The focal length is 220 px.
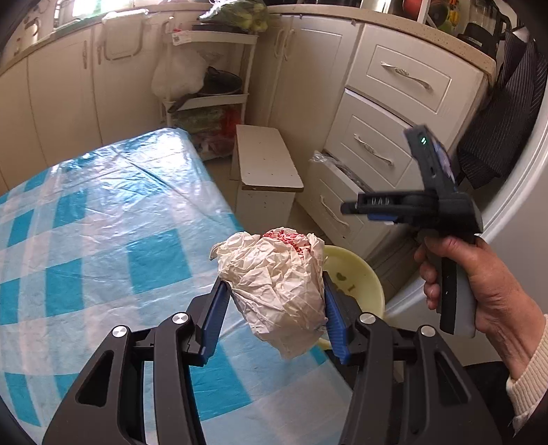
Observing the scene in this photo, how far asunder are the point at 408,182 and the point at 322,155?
0.28 meters

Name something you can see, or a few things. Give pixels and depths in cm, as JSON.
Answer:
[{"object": "crumpled paper wad", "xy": [277, 289], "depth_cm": 9.2}]

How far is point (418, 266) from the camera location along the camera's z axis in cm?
81.7

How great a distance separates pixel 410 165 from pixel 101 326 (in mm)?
594

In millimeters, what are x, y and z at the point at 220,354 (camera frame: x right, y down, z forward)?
(-38, 94, 129)

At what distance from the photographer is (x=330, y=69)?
0.50m

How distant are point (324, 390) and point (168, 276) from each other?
0.15m

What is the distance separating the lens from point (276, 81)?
0.72 m

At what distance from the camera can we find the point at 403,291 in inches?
22.66

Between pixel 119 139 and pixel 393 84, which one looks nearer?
pixel 393 84

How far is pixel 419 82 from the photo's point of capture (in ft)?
1.00

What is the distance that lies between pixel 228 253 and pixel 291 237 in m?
0.04

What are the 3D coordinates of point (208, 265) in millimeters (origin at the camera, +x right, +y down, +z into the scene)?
(-56, 37, 177)

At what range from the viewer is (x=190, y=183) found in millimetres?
238

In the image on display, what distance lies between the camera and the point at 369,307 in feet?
1.33

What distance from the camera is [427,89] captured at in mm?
304

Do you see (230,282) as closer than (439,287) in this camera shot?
Yes

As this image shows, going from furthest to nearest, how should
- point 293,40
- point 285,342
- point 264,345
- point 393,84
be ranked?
point 293,40, point 393,84, point 264,345, point 285,342
